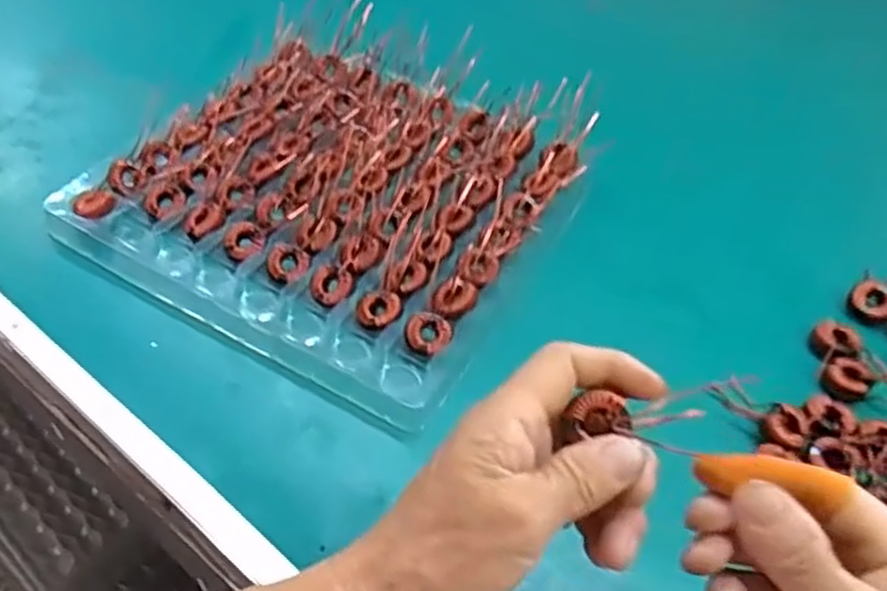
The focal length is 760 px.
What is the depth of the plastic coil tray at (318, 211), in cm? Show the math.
Edges: (53, 193), (439, 403)
True span ~ 30.5 cm
Span in the image = sqrt((439 - 53)**2 + (403 - 193)**2) = 439 px
Distance from the camera = focal length * true span / span in the image = 760 * 30.5 / 439 = 52.8 cm
